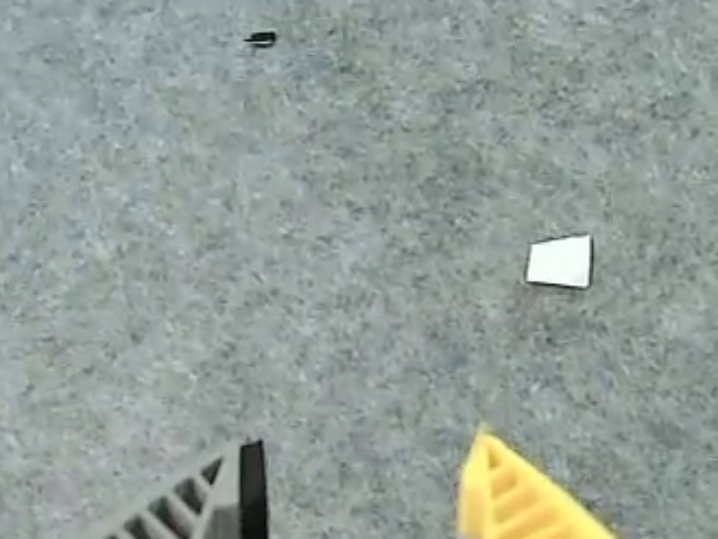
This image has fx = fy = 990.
Tell me how far it is between the small white scrap at x=559, y=262 and the surface at x=592, y=502. Tell me briefly.
Answer:
Roughly 5.6 centimeters.
What distance separates the surface at x=625, y=459 from the camera? Tell me briefly.
Answer:
21.6 centimeters.
Check whether the distance from the camera to the small white scrap at x=559, y=262 exceeds 10 centimeters.
Answer:
yes
How far does the camera sit from the surface at x=116, y=300? Tell me briefly.
Answer:
Looks like 25.4 centimeters.
What's the depth of the surface at x=603, y=444 in this frame? Tell me briefly.
Answer:
Maybe 21.8 centimeters.
what's the real distance the surface at x=116, y=300 to the surface at x=603, y=444
Tell me briefly.
Answer:
Around 12.5 centimeters, point to point.
What's the camera's distance to the surface at x=681, y=468? Answer in a sentence.
Answer:
I'd say 21.3 centimeters.
